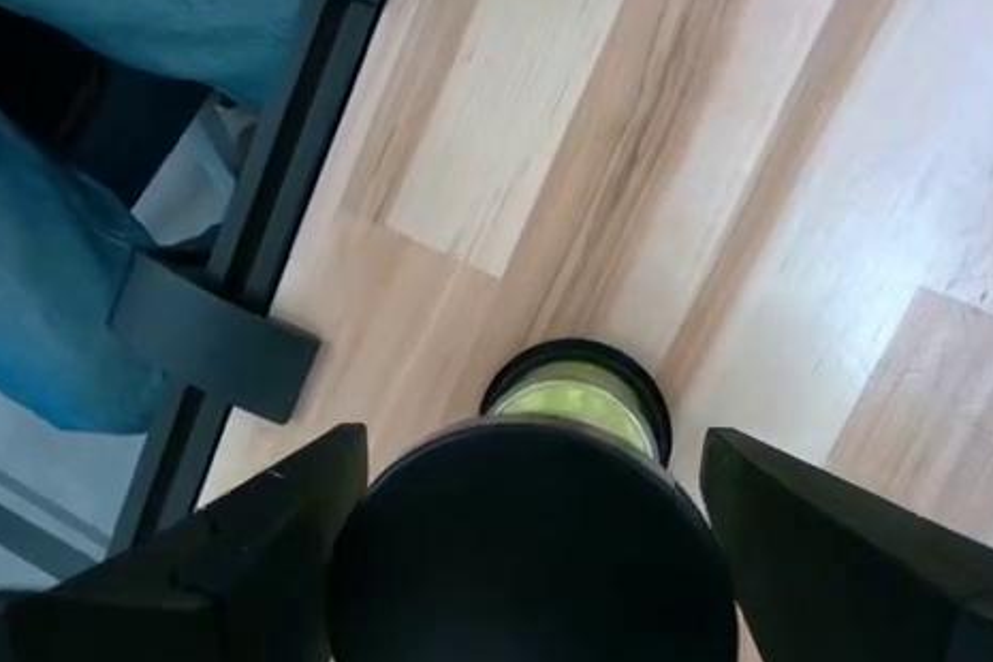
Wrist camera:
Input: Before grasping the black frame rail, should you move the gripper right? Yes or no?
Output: No
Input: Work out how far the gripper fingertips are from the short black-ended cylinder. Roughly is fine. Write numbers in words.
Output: Thirty-seven millimetres
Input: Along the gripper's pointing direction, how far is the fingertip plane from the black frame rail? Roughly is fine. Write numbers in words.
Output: Eighty-three millimetres
